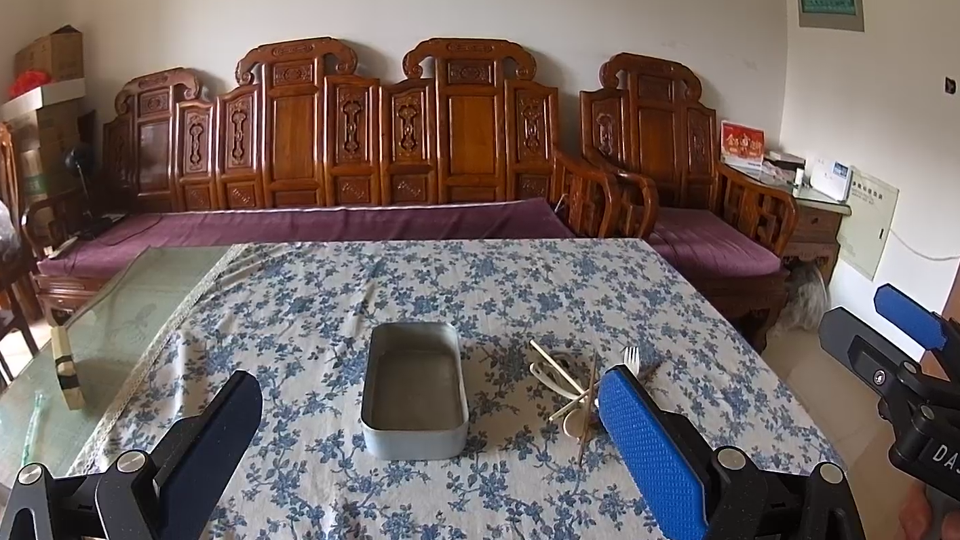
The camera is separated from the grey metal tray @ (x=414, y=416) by 19.8 inches.
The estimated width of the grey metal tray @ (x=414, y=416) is 5.3 inches.
